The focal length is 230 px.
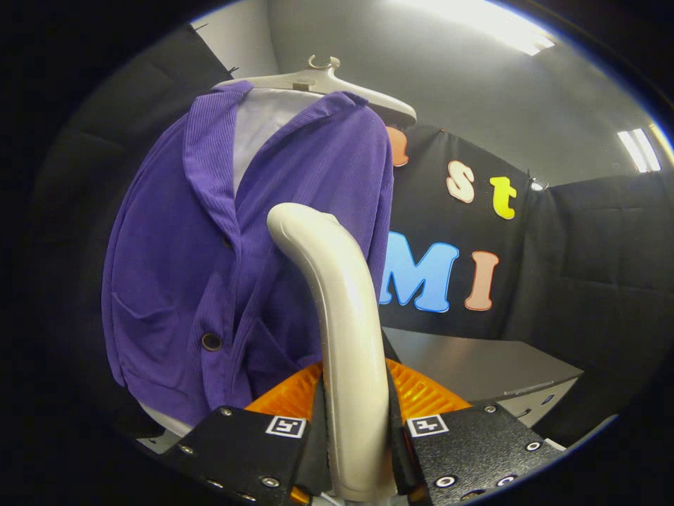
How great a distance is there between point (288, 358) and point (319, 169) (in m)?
0.228

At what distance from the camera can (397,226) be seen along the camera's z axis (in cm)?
83.9

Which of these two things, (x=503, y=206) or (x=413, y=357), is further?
(x=503, y=206)

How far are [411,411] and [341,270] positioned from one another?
87 mm

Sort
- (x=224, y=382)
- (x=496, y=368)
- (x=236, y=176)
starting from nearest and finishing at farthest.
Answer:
(x=224, y=382) → (x=236, y=176) → (x=496, y=368)

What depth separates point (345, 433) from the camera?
7.3 centimetres

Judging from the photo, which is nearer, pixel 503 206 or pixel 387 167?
pixel 387 167

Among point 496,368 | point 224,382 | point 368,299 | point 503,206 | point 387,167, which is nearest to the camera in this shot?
point 368,299

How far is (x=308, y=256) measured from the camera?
126mm

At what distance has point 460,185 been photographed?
0.906m

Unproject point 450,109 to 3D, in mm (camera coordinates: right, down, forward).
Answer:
(656, -1016, 1004)

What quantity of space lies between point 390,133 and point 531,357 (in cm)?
109.1

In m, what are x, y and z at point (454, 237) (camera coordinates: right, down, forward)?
(0.489, -0.077, 0.873)

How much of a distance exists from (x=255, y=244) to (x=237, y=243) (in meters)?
0.021

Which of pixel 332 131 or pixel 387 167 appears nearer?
pixel 332 131

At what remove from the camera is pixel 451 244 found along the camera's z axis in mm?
868

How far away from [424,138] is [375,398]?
1.145 m

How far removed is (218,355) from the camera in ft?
0.622

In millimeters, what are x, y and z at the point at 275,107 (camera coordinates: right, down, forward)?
(-91, -235, 255)

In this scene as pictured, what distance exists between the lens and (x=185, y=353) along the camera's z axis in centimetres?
19.7

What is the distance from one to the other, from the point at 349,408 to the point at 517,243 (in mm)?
1256

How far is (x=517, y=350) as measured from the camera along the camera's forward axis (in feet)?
1.465

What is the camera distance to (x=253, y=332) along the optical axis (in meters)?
0.193
